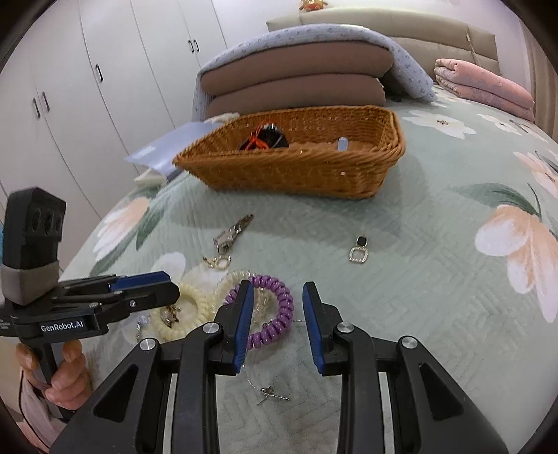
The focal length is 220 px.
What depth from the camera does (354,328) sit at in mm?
77

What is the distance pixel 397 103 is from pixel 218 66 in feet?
1.94

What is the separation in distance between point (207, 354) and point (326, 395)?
0.08 m

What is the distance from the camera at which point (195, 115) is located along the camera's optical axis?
0.71m

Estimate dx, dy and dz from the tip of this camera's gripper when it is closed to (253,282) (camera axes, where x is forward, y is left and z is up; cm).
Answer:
(2.7, 1.9, -0.1)

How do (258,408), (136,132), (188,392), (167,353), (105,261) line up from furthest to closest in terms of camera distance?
(136,132)
(105,261)
(258,408)
(167,353)
(188,392)

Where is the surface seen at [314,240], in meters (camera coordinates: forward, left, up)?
(0.186, -0.031, -0.007)

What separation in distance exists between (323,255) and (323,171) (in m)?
0.08

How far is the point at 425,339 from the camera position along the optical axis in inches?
3.95

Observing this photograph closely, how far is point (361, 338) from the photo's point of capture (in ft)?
0.23

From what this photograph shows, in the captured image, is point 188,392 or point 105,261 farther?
point 105,261

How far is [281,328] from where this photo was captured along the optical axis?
4.90 inches

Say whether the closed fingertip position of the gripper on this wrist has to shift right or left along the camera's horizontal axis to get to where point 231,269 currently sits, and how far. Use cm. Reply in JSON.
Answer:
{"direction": "left", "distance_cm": 4.3}

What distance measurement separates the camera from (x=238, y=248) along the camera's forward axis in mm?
202

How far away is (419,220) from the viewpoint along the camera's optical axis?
0.17 meters

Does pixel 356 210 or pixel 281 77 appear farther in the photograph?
pixel 281 77

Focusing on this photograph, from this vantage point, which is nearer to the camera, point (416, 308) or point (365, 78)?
point (416, 308)

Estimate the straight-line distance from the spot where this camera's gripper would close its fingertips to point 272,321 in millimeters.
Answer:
20

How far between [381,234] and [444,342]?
4.17 inches

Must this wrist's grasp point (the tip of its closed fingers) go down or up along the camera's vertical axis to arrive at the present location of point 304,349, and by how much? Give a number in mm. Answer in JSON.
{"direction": "down", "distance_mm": 37}

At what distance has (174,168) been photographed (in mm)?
391

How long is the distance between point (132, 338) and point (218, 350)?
14.7 cm

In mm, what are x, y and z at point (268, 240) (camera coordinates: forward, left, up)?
(199, 9, -7)

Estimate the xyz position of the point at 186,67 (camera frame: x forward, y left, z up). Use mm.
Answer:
(1144, 685, 1239)

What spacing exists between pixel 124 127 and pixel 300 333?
1.34 m

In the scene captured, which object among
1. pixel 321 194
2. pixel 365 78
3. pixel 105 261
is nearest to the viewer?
pixel 321 194

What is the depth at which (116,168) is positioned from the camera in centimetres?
90.0
